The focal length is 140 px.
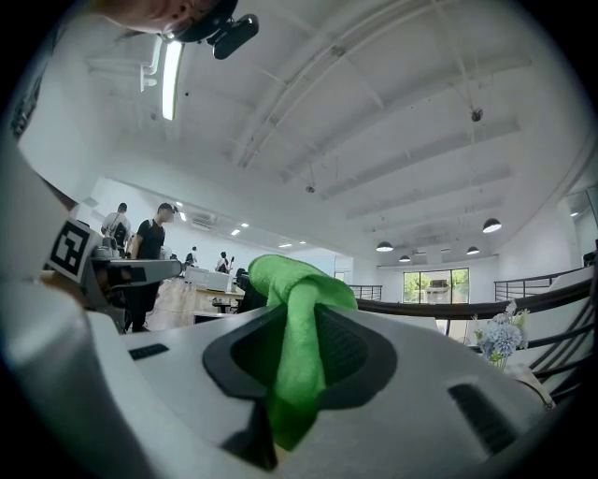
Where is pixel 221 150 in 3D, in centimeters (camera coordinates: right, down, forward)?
(-179.4, -194.9, 267.1)

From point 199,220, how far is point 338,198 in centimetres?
565.9

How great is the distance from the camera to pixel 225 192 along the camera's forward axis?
9.480ft

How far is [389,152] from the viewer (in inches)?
94.46

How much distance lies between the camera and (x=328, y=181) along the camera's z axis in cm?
365.7

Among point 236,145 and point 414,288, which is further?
point 414,288

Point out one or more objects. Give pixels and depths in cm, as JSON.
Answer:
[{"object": "cloth", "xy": [296, 327], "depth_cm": 8.9}]

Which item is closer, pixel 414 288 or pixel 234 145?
pixel 234 145

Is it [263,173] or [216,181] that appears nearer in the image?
[216,181]

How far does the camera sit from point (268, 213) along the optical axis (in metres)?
3.529

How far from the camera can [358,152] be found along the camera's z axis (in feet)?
8.567

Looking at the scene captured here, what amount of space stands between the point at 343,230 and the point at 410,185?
2.706 meters

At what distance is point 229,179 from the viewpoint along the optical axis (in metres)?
2.943

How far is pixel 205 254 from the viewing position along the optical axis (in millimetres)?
5249

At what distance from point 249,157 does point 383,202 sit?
4.022 metres

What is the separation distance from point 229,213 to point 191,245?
3.769 meters

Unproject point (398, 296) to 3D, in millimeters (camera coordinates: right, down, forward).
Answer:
(4150, 2558, 5045)

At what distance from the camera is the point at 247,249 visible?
613.7 cm
